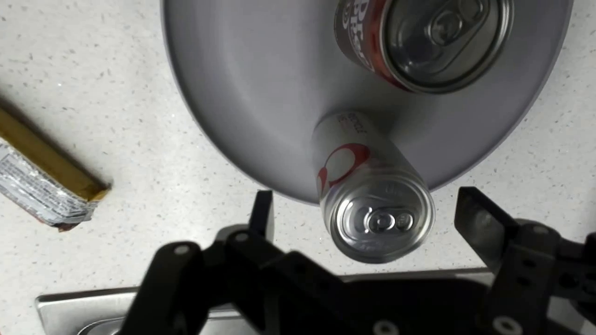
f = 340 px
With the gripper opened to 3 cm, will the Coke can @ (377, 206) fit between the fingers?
No
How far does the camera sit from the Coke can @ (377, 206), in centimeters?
~16.6 cm
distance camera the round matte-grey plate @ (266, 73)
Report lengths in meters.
~0.239 m
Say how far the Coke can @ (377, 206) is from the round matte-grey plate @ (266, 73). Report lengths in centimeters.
~12.7 cm
